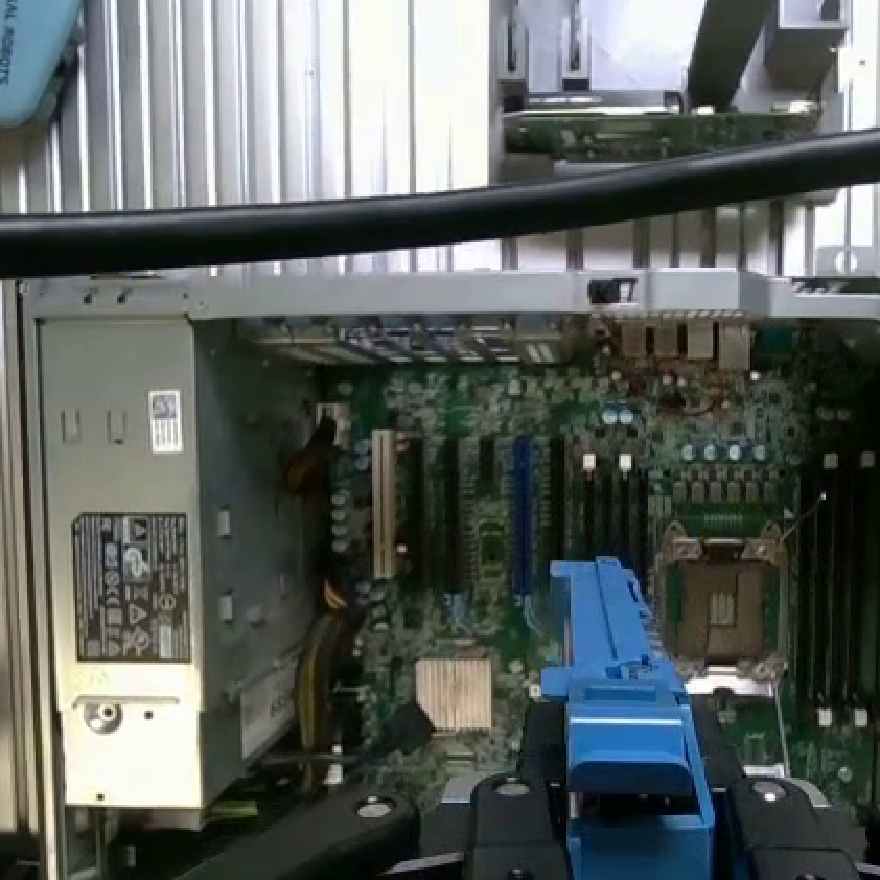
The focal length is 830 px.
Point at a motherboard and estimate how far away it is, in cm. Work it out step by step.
Position in the image: (728, 483)
Edge pixels: (339, 592), (872, 568)
Size in the image = √((872 − 339)² + (592 − 568)²) = 534 px
Real size ≈ 30.9 cm
Distance = focal length × real size ÷ size in the image = 830 × 30.9 ÷ 534 = 48.0 cm
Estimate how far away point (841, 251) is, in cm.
34.0
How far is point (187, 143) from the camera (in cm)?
49.5
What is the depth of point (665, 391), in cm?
47.8
